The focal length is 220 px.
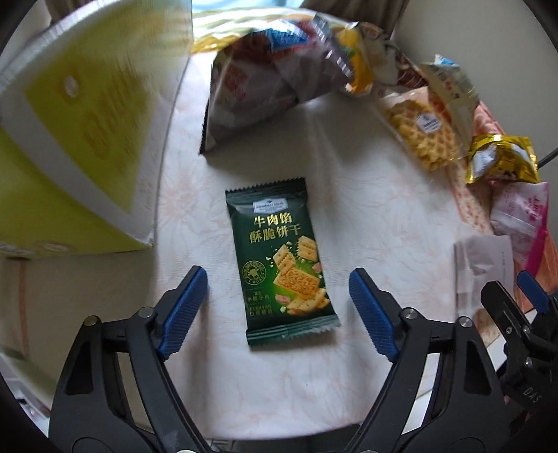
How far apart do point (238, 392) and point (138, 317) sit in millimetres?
67

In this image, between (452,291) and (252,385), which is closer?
(252,385)

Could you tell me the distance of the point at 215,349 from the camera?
0.093 m

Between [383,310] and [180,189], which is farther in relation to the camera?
[180,189]

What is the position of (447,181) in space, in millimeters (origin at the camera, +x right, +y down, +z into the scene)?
(155, -31, 149)

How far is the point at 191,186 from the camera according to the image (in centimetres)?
12.7

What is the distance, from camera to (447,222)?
0.130m

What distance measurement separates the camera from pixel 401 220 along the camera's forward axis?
12.6 centimetres

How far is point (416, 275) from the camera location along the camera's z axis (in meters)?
0.113

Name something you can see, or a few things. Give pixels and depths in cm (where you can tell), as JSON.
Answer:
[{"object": "large dark bag", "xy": [265, 80]}, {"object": "yellow-green carton", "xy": [80, 122]}, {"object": "white round table", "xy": [366, 208], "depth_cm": 12.7}, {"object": "dark green cracker packet", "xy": [279, 258]}]

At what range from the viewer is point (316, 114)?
0.154 metres

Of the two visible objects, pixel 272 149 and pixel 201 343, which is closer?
pixel 201 343

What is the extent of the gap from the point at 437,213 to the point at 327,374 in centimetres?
13.6

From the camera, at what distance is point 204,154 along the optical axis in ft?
0.448

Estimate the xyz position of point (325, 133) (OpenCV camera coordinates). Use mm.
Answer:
(34, -59, 146)

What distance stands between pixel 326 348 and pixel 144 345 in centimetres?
8.7

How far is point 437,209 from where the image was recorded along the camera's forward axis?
133mm

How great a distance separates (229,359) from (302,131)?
0.152 meters
